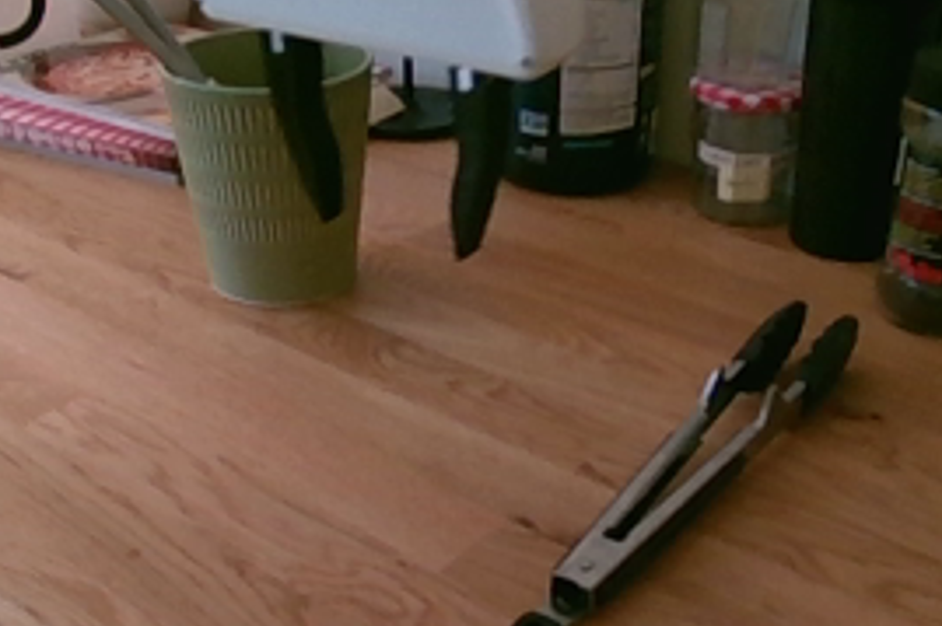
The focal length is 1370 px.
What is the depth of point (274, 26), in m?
0.636
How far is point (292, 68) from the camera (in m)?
0.651
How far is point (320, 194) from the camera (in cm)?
68.6
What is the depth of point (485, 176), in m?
0.634
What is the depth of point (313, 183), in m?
0.680
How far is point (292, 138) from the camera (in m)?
0.673
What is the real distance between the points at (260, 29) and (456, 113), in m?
0.117
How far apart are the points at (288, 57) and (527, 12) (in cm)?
14.9
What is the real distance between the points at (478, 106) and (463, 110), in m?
0.007
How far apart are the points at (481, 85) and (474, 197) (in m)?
0.060
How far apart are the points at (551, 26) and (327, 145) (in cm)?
16.2
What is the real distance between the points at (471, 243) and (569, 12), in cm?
12.6
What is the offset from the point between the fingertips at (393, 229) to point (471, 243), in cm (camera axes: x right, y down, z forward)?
3.8, 1.0, -2.7
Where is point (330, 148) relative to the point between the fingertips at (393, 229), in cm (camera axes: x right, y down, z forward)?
-3.2, -4.1, 0.6
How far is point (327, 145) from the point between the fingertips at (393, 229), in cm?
5.4
